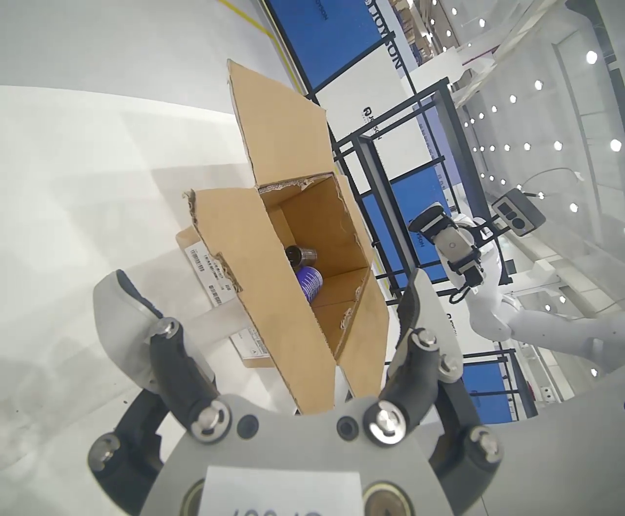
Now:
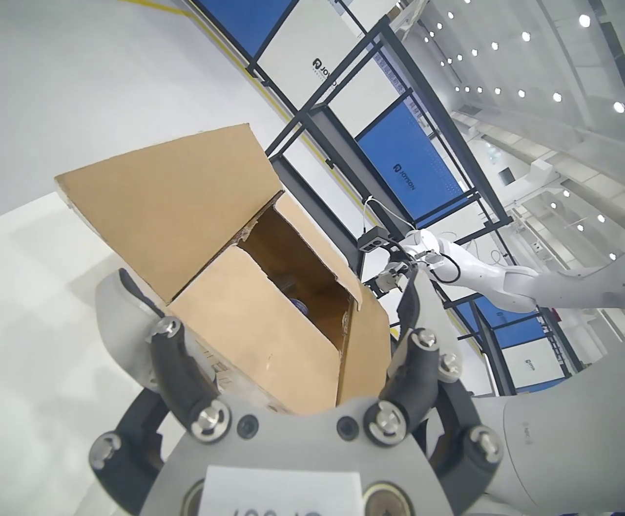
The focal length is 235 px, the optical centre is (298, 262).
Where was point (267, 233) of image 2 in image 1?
[304, 209]
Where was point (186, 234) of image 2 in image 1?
[274, 150]
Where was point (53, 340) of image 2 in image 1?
[121, 200]
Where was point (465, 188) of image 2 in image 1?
hidden
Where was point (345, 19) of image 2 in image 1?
[403, 82]
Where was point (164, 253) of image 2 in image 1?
[260, 150]
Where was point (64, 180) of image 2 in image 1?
[228, 60]
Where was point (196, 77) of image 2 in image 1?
hidden
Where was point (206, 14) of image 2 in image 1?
[286, 41]
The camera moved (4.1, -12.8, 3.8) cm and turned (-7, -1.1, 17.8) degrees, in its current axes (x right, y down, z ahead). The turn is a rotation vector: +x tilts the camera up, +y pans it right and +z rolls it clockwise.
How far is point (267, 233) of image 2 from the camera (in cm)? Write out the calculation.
Match in image 1: (304, 209)
Lens distortion: small
Without the rotation = (304, 209) rotated by (7, 1.1, -17.8) degrees = (287, 178)
Disparity in y = 178 − 233 = -55 px
Pixels from centre = 178 − 262 = -84 px
Depth = (focal length × move down − pixels from centre × move ahead) ÷ disparity = (235 × (-12.8) − (-84) × 3.8) ÷ (-55) = (-3008 − (-319.2)) ÷ (-55) = -2688.8 ÷ (-55) = 48.9 cm
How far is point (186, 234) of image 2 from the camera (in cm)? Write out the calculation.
Match in image 1: (274, 150)
Lens distortion: small
Without the rotation = (274, 150) rotated by (7, 1.1, -17.8) degrees = (237, 127)
Disparity in y = 127 − 234 = -107 px
Pixels from centre = 127 − 262 = -135 px
Depth = (focal length × move down − pixels from centre × move ahead) ÷ disparity = (235 × (-12.8) − (-135) × 3.8) ÷ (-107) = (-3008 − (-513)) ÷ (-107) = -2495 ÷ (-107) = 23.3 cm
